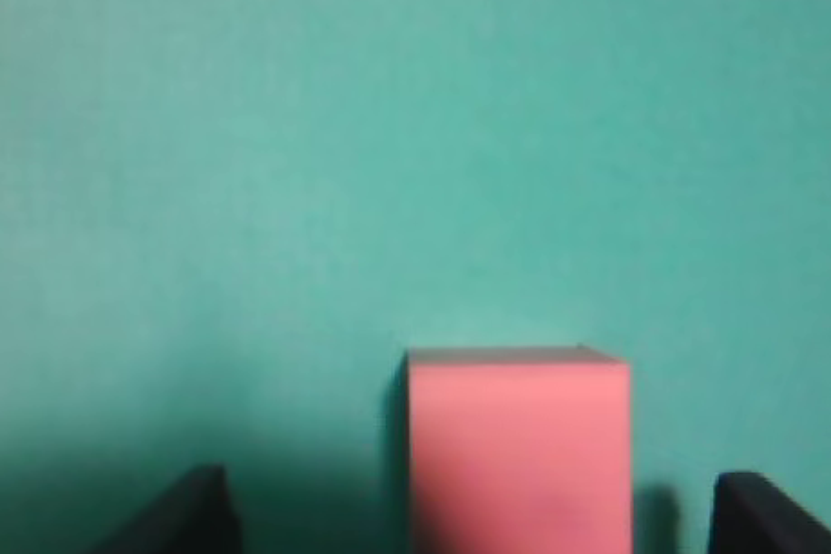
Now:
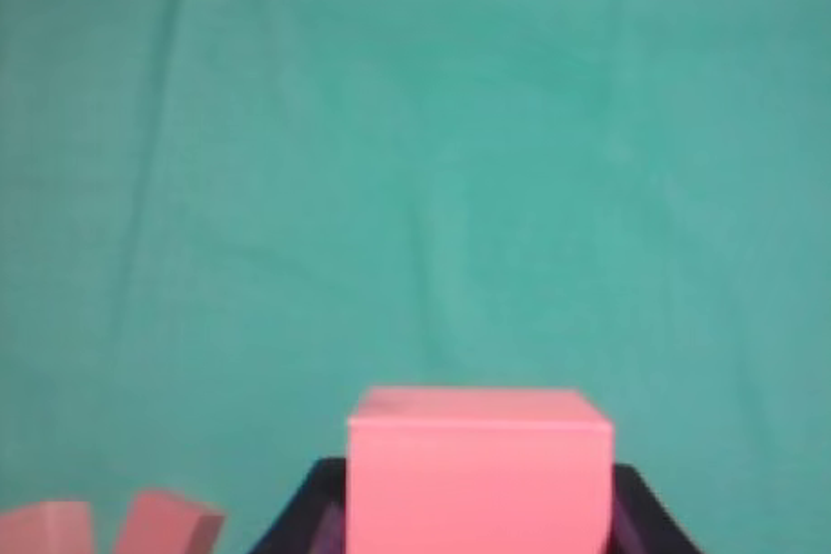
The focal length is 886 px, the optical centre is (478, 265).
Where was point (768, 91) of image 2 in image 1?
out of view
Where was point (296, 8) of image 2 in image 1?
out of view
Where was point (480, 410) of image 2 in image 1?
moved
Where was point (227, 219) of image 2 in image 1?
out of view
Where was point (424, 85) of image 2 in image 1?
out of view
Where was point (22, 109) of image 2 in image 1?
out of view
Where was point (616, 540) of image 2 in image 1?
on the gripper
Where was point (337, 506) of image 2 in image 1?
on the gripper
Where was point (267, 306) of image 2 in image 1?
out of view
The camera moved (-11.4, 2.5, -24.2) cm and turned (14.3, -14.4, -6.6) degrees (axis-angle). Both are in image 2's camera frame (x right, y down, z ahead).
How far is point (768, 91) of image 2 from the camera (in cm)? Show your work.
In image 1: out of view, so can't triangulate
Estimated depth ≈ 41.4 cm
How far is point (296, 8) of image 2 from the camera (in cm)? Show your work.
In image 1: out of view, so can't triangulate
Estimated depth ≈ 46.3 cm
